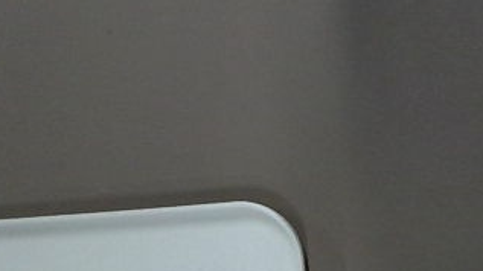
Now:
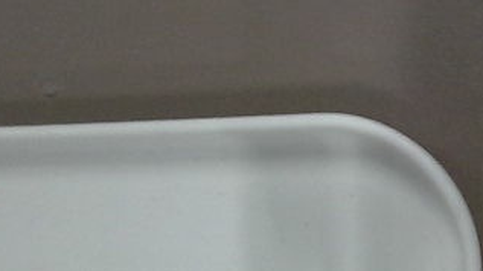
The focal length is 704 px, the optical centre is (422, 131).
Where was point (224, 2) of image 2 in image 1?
[183, 146]
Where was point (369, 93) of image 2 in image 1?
[250, 184]
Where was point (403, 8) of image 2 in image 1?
[262, 147]
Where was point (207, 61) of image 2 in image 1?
[177, 173]
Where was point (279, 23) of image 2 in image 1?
[209, 155]
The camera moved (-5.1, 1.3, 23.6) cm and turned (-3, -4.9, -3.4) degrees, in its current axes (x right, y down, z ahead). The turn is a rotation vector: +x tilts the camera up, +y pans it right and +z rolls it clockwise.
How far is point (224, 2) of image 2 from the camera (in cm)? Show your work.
Same point in image 1: (183, 146)
Lens distortion: small
Corrected for the turn = (183, 146) rotated by (3, 4.9, 3.4) degrees = (249, 97)
Parallax in y = 97 - 2 = 95 px
Pixels from centre = 97 - 131 = -34 px
Depth = (focal length * move down - pixels from centre * move ahead) / parallax = (704 * 1.3 - (-34) * 23.6) / 95 = (915.2 - (-802.4)) / 95 = 1717.6 / 95 = 18.1 cm
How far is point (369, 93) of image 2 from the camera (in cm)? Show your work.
Same point in image 1: (250, 184)
Lens distortion: small
Corrected for the turn = (250, 184) rotated by (3, 4.9, 3.4) degrees = (311, 138)
Parallax in x = 311 - 369 = -58 px
Pixels from centre = 311 - 422 = -111 px
Depth = (focal length * move right - pixels from centre * move ahead) / parallax = (704 * (-5.1) - (-111) * 23.6) / (-58) = (-3590.4 - (-2619.6)) / (-58) = -970.8 / (-58) = 16.7 cm
